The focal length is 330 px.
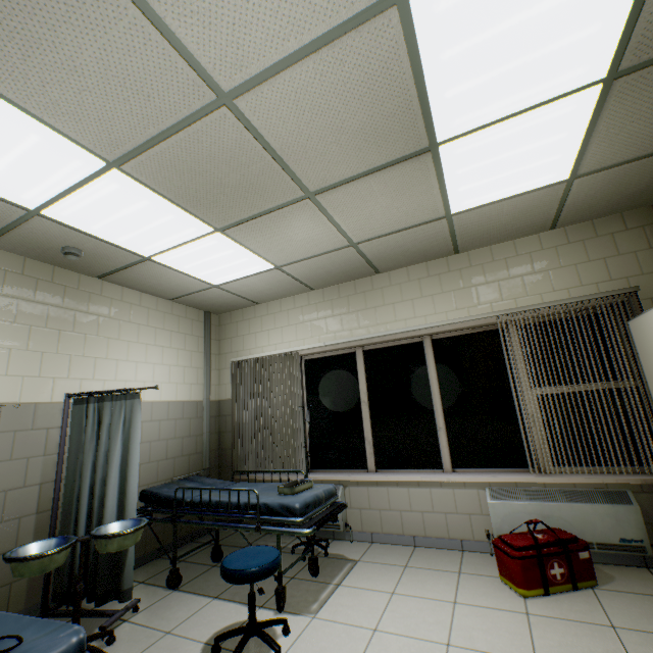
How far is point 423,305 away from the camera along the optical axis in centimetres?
414

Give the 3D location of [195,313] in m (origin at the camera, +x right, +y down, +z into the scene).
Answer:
(-2.08, -0.20, 5.19)

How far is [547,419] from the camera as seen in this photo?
3.47 m

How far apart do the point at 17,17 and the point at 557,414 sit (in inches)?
190

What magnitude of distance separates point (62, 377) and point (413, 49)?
4118mm

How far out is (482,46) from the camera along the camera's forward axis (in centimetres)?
168

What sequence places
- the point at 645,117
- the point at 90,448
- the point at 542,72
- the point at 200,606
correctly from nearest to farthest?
the point at 542,72 → the point at 645,117 → the point at 200,606 → the point at 90,448

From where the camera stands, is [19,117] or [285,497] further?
[285,497]

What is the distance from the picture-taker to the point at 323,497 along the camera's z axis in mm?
3033

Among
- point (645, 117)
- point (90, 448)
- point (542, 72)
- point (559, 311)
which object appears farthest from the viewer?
point (559, 311)

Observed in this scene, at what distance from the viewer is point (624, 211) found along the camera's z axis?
11.2 feet

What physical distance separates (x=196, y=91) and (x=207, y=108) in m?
0.12

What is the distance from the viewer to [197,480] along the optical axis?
12.7ft

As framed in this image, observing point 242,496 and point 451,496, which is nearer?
point 242,496

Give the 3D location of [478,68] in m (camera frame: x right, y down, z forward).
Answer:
(0.83, -1.41, 1.79)

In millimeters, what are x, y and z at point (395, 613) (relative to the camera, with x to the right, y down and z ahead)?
(529, 2206, 2508)

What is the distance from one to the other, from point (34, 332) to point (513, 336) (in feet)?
16.6

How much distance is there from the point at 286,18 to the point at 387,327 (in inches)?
130

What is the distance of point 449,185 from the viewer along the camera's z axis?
2.74 metres

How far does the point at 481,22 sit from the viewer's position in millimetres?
1573

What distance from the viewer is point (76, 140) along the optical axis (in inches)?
80.2

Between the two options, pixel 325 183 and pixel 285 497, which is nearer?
pixel 325 183

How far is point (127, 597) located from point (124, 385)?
2.14 m
